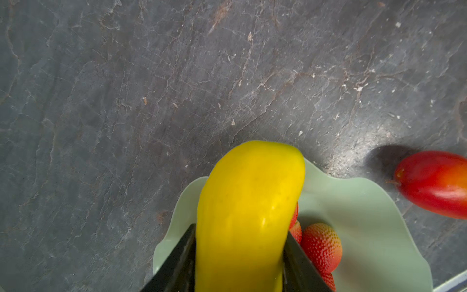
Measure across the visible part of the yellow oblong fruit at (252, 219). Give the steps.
Physical size ≈ 4.2 cm
Edges: (197, 209), (288, 227)
Size in the image = √((288 − 197)² + (227 − 209)²) = 93 px
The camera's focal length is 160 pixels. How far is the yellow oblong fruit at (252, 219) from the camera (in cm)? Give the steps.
Depth = focal length × physical size / size in the image = 160 × 4.2 / 93 = 7.2 cm
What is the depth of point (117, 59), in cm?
19.9
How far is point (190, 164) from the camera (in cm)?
20.2
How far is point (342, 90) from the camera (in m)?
0.173
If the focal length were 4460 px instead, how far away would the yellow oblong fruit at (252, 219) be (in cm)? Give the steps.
Depth = focal length × physical size / size in the image = 4460 × 4.2 / 93 = 201.4 cm
